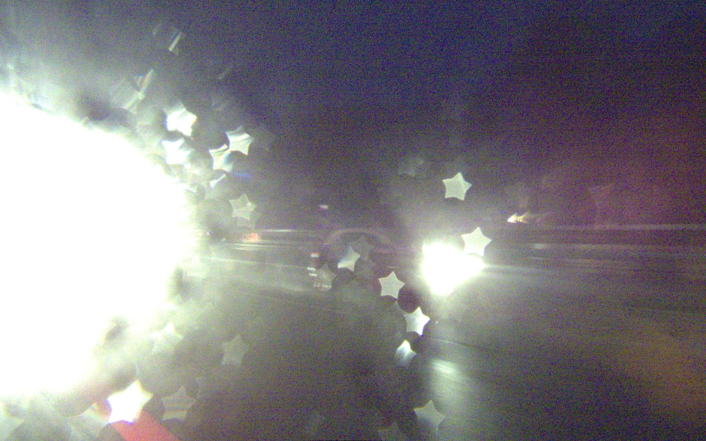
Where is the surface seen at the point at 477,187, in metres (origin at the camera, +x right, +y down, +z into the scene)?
(13.80, -3.28, 38.87)

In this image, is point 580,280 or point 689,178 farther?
point 689,178

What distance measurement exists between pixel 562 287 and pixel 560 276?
54 centimetres

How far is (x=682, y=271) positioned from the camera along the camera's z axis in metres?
7.13

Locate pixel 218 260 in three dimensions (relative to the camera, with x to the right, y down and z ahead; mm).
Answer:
(-6102, 1892, 17424)

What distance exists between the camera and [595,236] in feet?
32.7

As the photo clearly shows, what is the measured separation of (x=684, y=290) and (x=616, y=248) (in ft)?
4.35

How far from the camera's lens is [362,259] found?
24.9ft

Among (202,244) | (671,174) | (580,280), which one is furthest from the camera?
(671,174)

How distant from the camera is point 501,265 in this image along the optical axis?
9.30m

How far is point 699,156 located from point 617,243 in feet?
91.8

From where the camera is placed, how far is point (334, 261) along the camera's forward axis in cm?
774

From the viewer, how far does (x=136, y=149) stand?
115 inches

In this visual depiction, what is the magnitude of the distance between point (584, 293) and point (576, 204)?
24440 millimetres

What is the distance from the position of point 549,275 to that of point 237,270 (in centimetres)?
985

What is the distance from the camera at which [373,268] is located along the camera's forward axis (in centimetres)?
743

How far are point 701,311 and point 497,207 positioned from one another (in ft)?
89.2

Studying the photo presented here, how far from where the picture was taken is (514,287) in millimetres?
8561

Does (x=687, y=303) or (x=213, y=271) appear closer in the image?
(x=687, y=303)

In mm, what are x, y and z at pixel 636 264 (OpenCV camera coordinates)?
(6009, 908, 7635)

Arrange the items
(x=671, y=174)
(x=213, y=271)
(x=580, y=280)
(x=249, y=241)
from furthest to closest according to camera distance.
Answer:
(x=671, y=174)
(x=249, y=241)
(x=213, y=271)
(x=580, y=280)

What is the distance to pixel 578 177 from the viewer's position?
113 ft

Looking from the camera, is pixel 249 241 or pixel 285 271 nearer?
pixel 285 271
